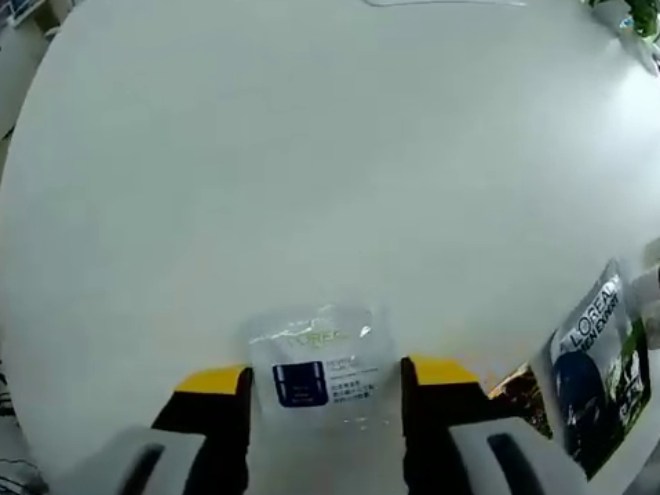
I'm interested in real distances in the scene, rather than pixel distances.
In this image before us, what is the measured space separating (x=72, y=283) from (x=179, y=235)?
9.2 centimetres

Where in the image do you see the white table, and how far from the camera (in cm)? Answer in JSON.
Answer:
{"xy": [325, 146], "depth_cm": 15.6}

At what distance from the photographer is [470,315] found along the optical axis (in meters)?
0.132

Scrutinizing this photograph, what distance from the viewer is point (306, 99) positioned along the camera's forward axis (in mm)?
166

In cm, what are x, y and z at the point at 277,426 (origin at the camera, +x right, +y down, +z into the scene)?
(-2.3, 8.5, 11.7)

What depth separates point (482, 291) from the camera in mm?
135

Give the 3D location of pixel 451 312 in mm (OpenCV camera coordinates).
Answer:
(60, 32, 132)

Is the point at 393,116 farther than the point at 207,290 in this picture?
Yes

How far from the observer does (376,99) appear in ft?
0.548

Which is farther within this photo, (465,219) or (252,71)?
(252,71)

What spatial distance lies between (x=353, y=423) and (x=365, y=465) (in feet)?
0.083

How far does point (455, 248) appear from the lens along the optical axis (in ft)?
0.462

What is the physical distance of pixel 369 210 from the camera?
14.6 cm

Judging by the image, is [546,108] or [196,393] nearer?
[196,393]

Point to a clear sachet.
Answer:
[321, 360]

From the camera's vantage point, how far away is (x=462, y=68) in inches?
7.11

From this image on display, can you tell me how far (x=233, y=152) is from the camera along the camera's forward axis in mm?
155

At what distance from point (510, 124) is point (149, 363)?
272mm

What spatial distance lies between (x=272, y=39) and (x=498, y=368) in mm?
274
